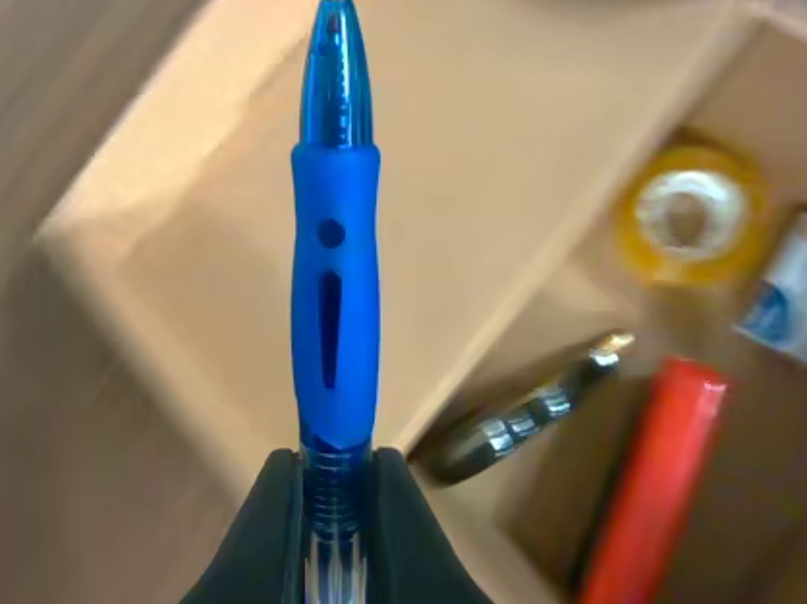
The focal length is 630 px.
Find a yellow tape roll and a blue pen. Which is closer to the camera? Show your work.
Yellow tape roll: pixel (692, 215), depth ~ 26.1 cm
Blue pen: pixel (334, 159), depth ~ 7.7 cm
Comparison: 7.7 < 26.1
Closer: blue pen
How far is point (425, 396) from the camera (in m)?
0.189
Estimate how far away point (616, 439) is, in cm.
26.3
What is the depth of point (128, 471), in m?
0.322
